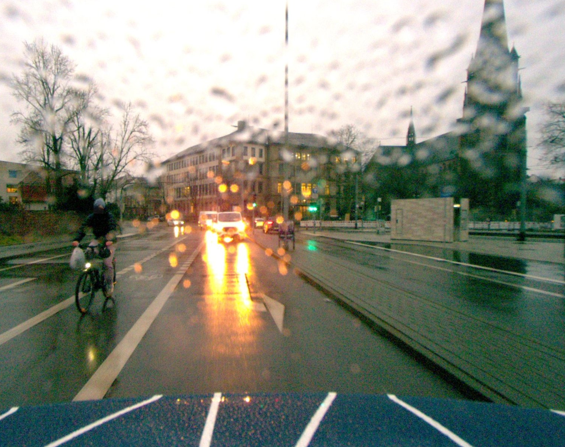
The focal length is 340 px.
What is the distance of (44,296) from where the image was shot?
22.1ft

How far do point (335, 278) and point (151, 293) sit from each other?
448 cm

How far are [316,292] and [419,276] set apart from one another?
18.6m

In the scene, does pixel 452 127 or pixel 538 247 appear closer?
pixel 452 127

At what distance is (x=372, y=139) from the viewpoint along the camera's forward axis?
71.2 m

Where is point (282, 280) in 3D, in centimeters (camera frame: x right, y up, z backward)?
(-9, -148, -897)

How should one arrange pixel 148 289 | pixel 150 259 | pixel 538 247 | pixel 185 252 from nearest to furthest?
pixel 148 289 → pixel 150 259 → pixel 185 252 → pixel 538 247

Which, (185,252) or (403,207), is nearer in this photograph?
(185,252)

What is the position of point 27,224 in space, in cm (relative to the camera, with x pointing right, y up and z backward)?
(-2208, -10, -2557)

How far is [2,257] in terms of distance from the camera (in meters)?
12.5

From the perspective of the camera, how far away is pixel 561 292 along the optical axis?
9.07 meters

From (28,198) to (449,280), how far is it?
65.9 meters

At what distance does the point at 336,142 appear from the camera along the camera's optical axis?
71749 mm

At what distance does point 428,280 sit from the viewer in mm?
23608

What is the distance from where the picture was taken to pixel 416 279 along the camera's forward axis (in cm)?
2420

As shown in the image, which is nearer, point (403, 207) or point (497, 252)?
point (497, 252)

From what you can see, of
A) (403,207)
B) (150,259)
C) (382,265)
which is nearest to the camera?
(382,265)

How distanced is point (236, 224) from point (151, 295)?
15.9 meters

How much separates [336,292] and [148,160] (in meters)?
34.1

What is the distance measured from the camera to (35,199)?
56075 mm

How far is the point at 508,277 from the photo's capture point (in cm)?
1116

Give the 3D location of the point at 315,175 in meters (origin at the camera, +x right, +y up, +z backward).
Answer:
(6.21, 10.30, -75.93)

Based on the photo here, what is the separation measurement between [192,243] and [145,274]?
1157 centimetres
